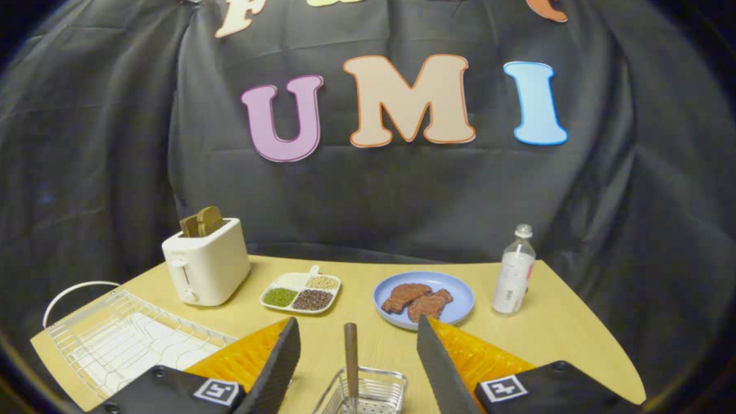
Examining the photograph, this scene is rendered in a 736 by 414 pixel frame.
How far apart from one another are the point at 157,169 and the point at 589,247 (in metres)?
1.640

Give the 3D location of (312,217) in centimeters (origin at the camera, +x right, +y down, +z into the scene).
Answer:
(-17.4, 3.6, 82.8)

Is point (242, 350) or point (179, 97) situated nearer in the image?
point (242, 350)

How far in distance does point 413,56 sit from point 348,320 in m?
0.797

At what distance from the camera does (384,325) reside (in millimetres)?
443

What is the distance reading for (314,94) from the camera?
732 mm

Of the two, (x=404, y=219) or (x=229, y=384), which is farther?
(x=404, y=219)

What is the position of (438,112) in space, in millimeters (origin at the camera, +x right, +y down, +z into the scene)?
(197, -304, 689)

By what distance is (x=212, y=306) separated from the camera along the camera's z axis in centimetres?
50.2

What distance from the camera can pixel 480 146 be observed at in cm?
68.9

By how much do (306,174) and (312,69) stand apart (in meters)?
0.386

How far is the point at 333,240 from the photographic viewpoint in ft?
2.745

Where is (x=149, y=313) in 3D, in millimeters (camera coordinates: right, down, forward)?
(-498, 273, 408)

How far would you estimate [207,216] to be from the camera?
0.537 meters

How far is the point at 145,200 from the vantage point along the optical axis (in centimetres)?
79.4

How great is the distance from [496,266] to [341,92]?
2.282 ft

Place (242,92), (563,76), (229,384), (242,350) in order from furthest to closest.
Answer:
(242,92) > (563,76) > (242,350) > (229,384)

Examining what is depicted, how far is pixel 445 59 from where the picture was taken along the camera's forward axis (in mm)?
645

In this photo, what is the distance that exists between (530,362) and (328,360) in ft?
1.066

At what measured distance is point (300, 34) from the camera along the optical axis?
0.688 metres

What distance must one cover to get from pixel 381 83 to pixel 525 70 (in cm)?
45.1

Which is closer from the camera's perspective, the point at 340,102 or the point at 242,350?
the point at 242,350

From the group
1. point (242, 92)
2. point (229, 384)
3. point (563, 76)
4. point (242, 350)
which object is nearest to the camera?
point (229, 384)
